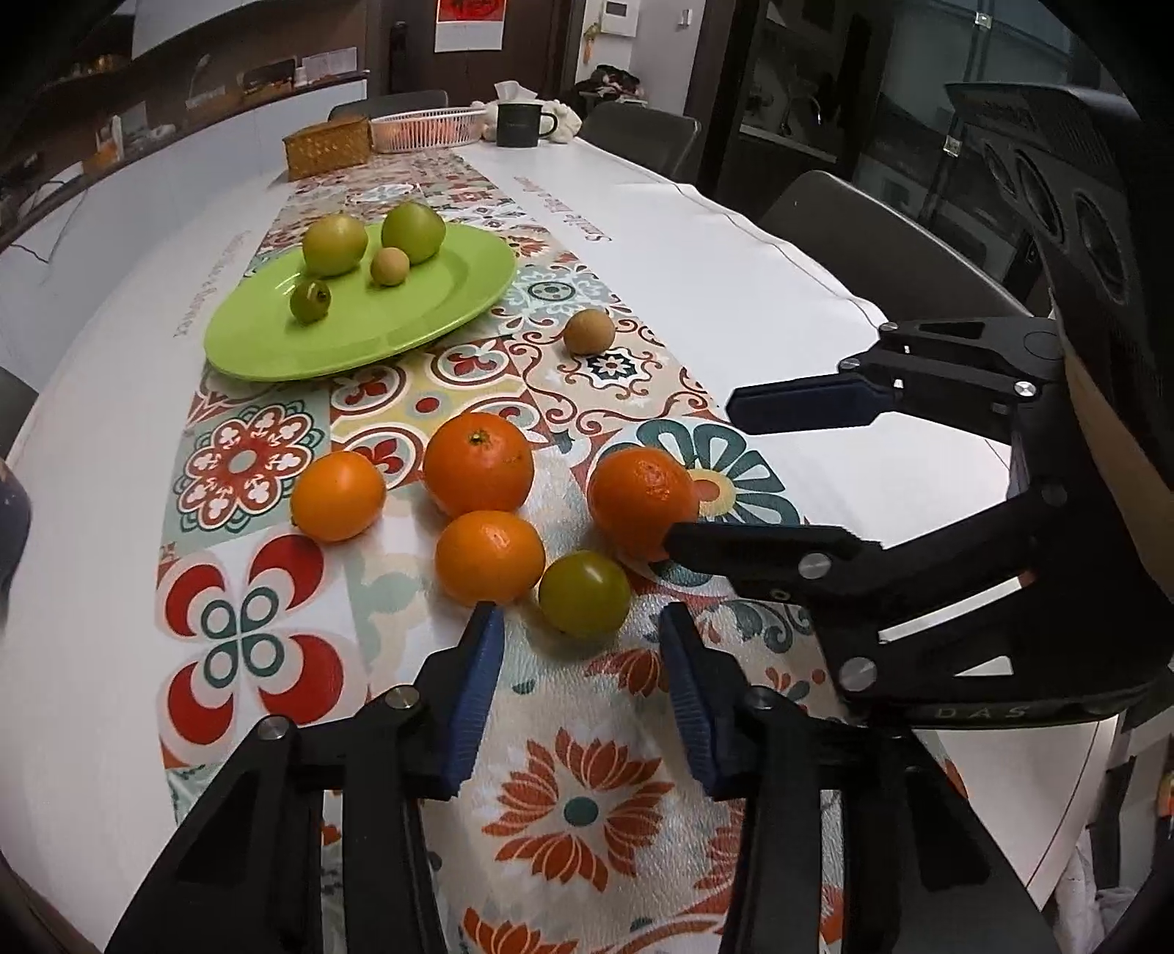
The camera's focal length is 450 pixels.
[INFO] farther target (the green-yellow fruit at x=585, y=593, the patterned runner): the patterned runner
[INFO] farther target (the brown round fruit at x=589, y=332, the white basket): the white basket
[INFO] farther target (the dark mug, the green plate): the dark mug
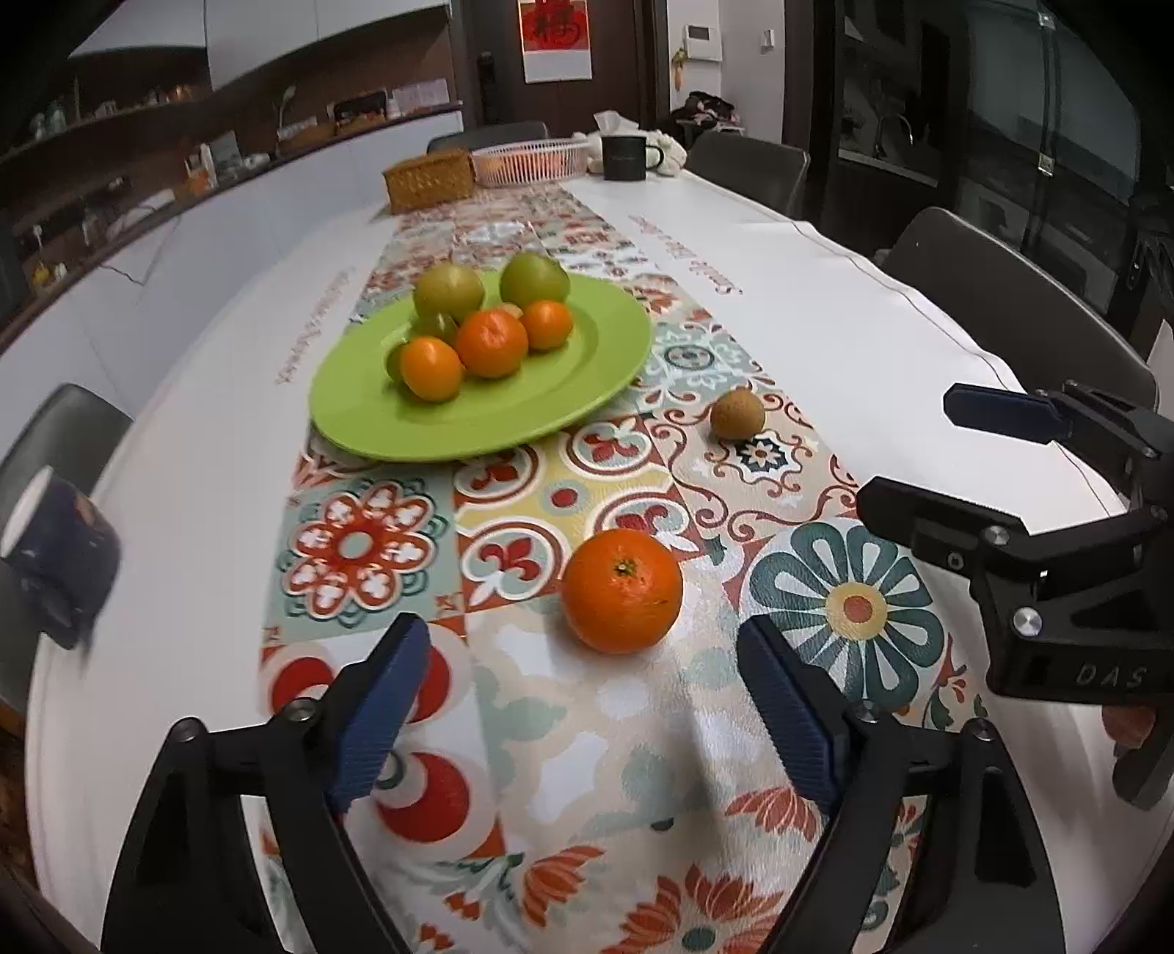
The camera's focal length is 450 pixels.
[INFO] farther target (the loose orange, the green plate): the green plate
